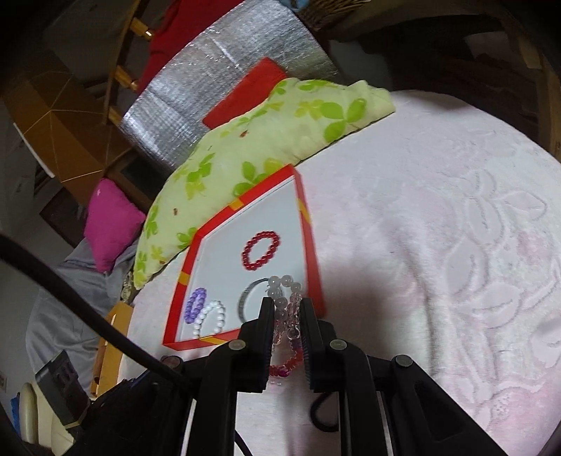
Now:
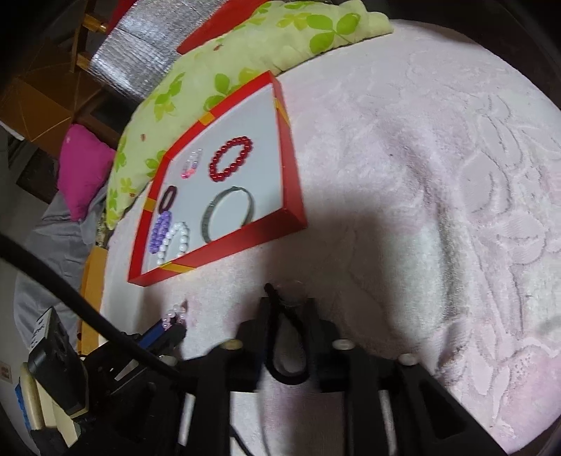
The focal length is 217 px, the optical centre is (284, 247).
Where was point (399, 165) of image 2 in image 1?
[397, 261]
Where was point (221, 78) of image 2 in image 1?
[247, 166]
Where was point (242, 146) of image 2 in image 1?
[271, 241]
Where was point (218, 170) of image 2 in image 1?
[250, 260]
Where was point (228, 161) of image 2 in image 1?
[259, 253]
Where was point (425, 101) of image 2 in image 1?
[421, 194]
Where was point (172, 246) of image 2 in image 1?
[208, 320]
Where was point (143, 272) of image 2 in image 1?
[178, 338]
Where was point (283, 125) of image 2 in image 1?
[305, 226]
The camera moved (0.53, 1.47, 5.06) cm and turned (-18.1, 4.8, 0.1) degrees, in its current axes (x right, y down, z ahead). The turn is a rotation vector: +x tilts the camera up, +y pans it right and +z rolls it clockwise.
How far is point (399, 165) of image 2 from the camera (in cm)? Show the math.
In image 1: (397, 261)
Lens distortion: too large to triangulate
Depth ≈ 13.2 cm
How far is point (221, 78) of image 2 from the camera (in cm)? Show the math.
In image 1: (247, 166)
Lens distortion: too large to triangulate
Depth ≈ 27.9 cm
